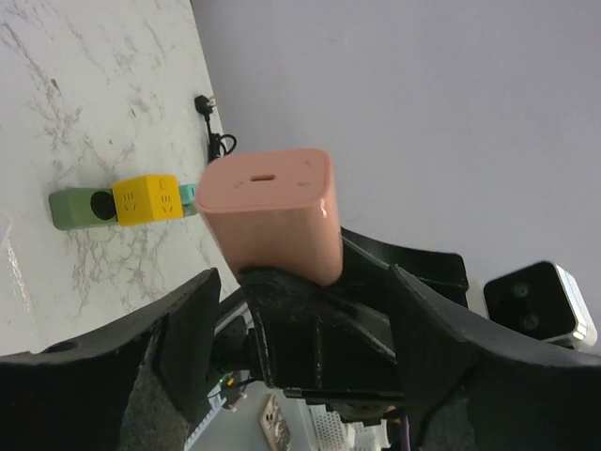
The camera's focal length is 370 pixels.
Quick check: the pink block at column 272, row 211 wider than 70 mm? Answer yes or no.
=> no
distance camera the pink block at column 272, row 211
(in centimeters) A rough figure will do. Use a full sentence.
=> The distance from the camera to the pink block at column 272, row 211 is 11 cm.
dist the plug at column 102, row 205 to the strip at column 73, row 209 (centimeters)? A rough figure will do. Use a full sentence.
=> The actual distance between the plug at column 102, row 205 and the strip at column 73, row 209 is close to 4 cm.
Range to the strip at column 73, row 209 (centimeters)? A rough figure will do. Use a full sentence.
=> The camera sees the strip at column 73, row 209 at a depth of 42 cm.
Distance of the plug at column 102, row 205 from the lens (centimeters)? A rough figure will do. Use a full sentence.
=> The depth of the plug at column 102, row 205 is 46 cm.
